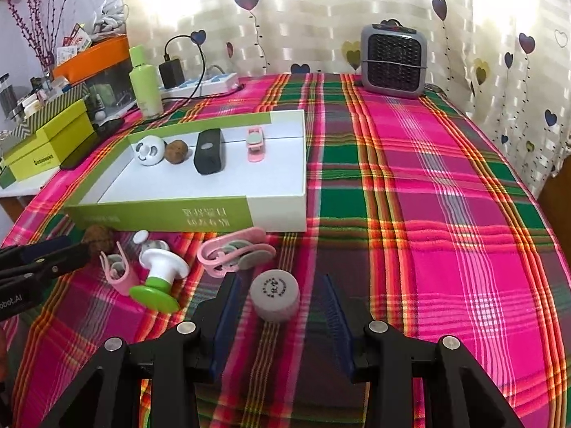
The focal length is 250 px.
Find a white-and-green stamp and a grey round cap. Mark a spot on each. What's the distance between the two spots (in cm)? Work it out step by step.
White-and-green stamp: pixel (158, 272), depth ≈ 14.0 cm
Grey round cap: pixel (275, 296), depth ≈ 12.9 cm
Offset across the image ≈ 7.3 cm
Depth offset = 14.0 - 12.9 = 1.1 cm
Straight-line distance = √(offset across the image² + depth offset²) = √(7.3² + 1.1²) = 7.4 cm
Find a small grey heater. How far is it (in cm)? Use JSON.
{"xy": [392, 58], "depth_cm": 32.7}
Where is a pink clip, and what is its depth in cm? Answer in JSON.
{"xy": [236, 255], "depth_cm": 15.4}
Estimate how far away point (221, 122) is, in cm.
27.2
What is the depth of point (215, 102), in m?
0.414
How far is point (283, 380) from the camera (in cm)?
11.2
